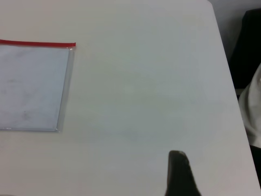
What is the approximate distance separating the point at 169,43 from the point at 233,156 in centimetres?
31.9

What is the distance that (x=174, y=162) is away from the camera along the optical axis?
109 mm

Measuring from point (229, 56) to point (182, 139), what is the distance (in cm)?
71.1

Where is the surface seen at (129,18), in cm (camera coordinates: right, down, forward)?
(0.3, -22.7, 69.2)

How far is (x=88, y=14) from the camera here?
68.8 cm

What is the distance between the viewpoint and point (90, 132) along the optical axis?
0.502 metres

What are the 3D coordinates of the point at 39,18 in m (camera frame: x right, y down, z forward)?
(-0.236, -0.218, 0.667)

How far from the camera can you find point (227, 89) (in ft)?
1.909

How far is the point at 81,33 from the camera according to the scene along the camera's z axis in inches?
25.49

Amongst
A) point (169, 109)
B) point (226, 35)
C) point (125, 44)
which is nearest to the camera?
point (169, 109)

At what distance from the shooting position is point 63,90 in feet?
1.806

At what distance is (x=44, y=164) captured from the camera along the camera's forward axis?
0.462m

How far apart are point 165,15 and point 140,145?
0.400 metres

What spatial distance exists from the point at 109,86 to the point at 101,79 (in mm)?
28

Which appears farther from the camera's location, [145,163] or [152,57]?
[152,57]

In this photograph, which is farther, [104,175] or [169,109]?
[169,109]

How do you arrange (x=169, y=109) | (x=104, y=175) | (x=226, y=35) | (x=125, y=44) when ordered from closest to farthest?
(x=104, y=175) < (x=169, y=109) < (x=125, y=44) < (x=226, y=35)

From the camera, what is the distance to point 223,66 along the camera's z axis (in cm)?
62.0

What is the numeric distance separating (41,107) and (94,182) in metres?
0.194

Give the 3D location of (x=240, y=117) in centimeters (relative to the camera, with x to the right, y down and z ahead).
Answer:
(24.4, 3.9, 54.4)

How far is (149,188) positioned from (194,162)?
0.338 ft

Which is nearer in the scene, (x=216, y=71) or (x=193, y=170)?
(x=193, y=170)

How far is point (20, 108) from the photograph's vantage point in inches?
20.49
